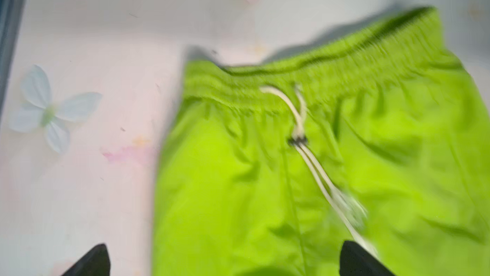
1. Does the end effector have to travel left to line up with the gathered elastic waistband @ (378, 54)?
No.
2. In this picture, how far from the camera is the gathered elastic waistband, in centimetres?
30.5 cm.
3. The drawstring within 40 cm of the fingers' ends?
Yes.
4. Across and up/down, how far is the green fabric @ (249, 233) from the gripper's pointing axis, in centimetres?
Right: 3.4 cm, down: 15.6 cm.
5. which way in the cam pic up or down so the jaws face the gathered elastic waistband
Up.
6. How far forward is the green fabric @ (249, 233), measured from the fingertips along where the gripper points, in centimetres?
13.2 cm.
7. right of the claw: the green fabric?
Yes.
